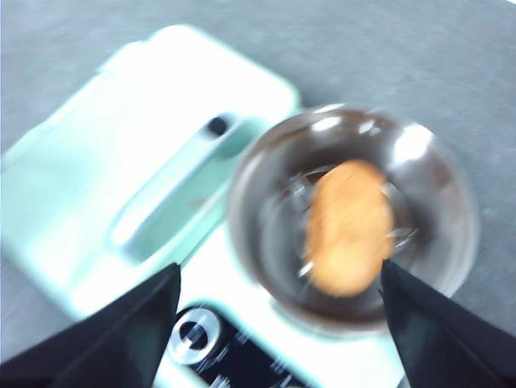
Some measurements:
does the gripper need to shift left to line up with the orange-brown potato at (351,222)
Nope.
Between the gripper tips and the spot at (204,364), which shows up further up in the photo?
The gripper tips.
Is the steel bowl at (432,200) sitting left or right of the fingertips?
Right.
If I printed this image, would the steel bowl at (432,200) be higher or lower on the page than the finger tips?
Higher.
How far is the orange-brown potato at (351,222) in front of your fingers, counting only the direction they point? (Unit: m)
~0.113 metres.
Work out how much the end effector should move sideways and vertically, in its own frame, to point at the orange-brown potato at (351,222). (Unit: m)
Right by 0.045 metres, down by 0.040 metres.
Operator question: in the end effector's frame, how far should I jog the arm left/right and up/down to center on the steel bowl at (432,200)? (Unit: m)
Right by 0.104 metres, down by 0.035 metres.
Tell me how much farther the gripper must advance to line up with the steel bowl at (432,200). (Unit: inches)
~5.4 inches.
